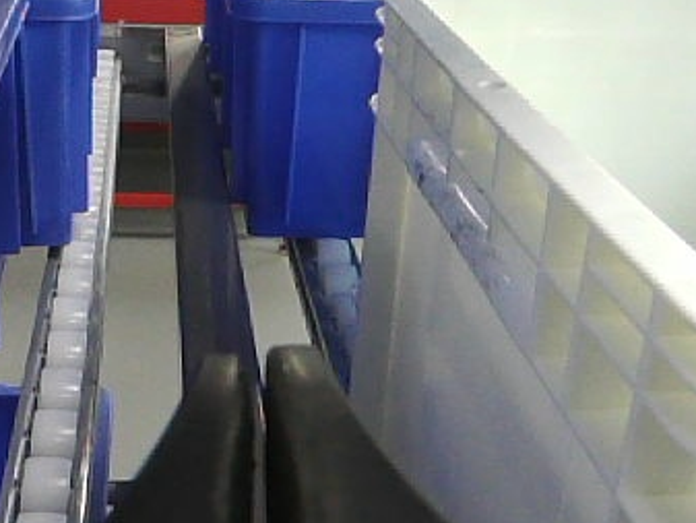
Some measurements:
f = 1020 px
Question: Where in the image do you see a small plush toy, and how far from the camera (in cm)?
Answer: I can't spot any small plush toy.

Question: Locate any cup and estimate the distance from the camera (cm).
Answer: I can't find the cup in this picture.

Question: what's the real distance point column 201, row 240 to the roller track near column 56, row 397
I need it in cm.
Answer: 15.8 cm

